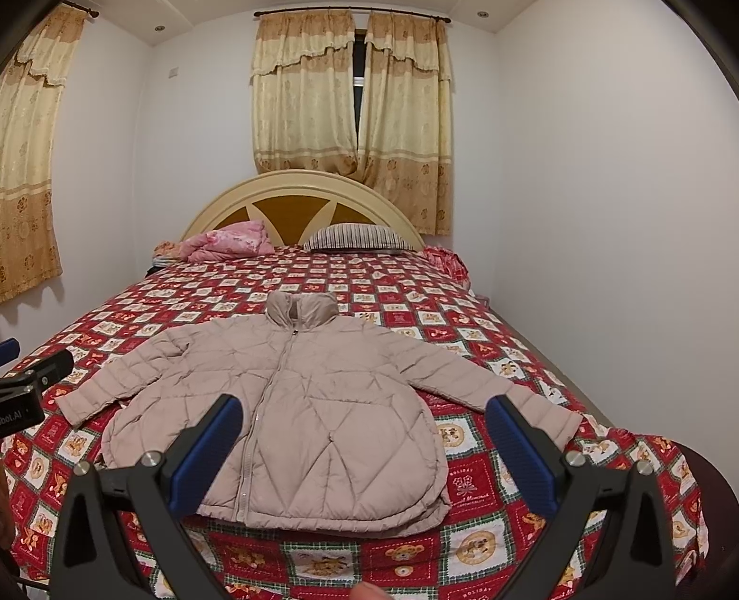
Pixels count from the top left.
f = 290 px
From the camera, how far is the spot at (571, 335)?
131.7 cm.
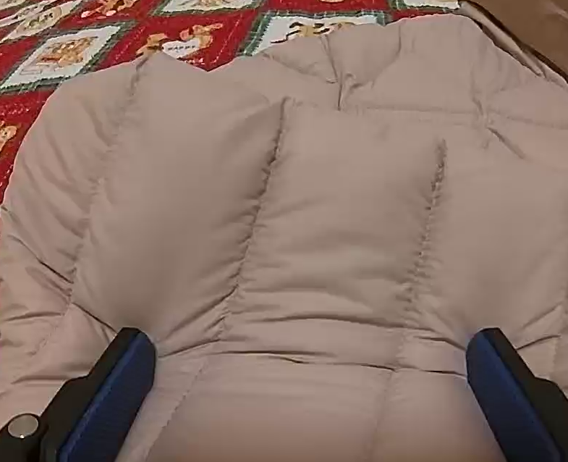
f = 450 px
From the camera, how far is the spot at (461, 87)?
17.5 cm.
